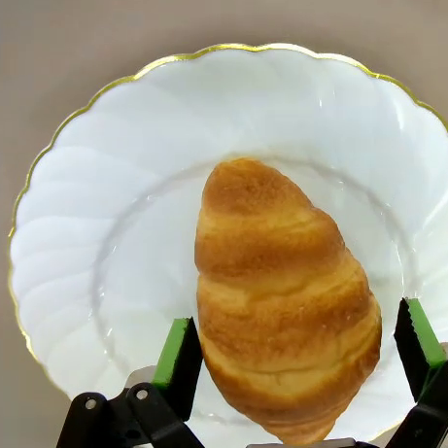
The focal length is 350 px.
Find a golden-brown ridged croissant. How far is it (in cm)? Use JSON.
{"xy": [290, 319], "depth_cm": 10.5}
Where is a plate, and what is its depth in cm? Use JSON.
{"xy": [102, 280], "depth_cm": 12.5}
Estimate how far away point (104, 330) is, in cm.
13.6
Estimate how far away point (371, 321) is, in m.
0.112
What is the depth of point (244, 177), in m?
0.105
